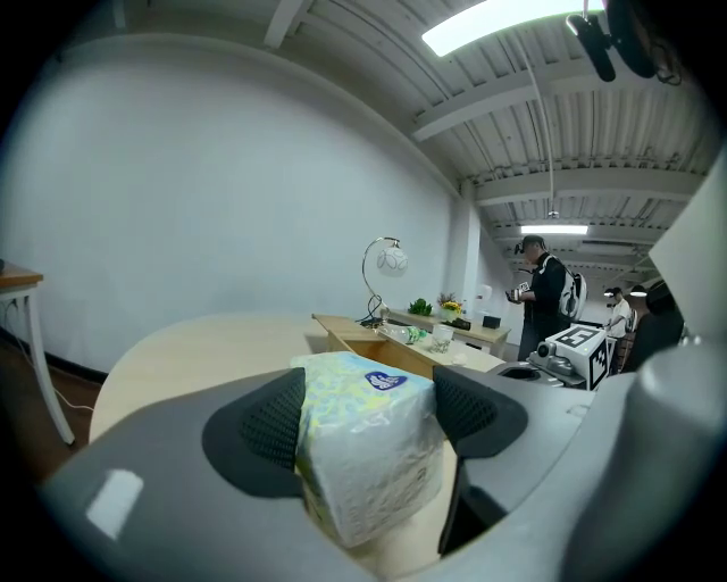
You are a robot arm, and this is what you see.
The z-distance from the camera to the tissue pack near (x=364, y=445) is 0.06 m.
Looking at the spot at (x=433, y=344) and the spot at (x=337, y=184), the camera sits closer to the spot at (x=433, y=344).
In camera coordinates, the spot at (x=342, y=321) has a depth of 0.46 m.
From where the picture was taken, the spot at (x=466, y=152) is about 1.89 m away.
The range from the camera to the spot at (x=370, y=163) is 1.41 m.
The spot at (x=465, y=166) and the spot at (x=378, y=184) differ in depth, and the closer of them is the spot at (x=378, y=184).
